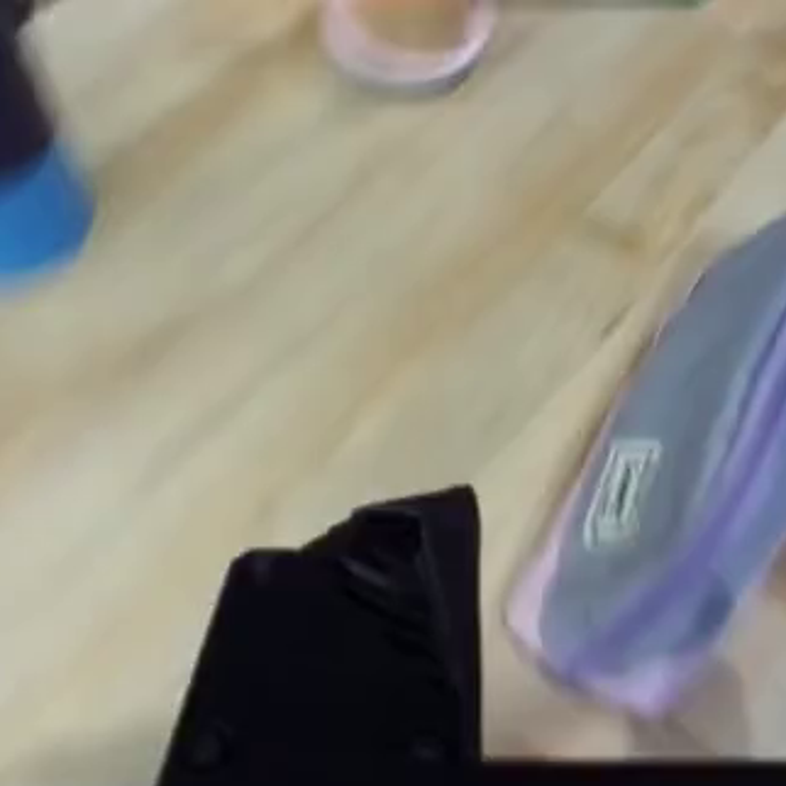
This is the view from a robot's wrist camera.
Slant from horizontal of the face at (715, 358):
60°
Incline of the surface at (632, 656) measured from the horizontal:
69°
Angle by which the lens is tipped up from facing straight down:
28°
